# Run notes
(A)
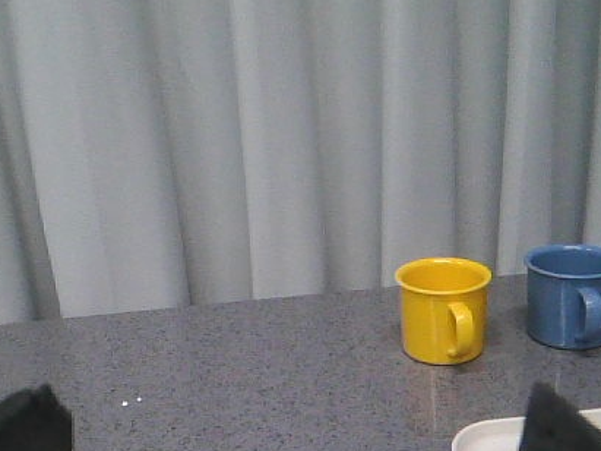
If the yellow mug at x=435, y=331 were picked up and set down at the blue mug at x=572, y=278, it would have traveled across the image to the right.
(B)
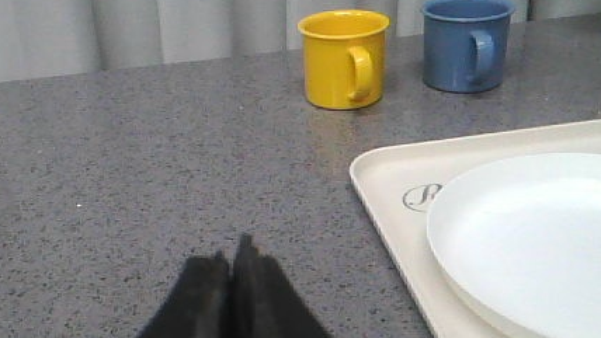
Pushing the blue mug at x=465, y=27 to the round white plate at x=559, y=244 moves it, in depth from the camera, closer
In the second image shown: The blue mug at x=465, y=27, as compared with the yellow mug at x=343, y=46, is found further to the right in the image.
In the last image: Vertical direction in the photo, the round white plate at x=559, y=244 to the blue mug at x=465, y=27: up.
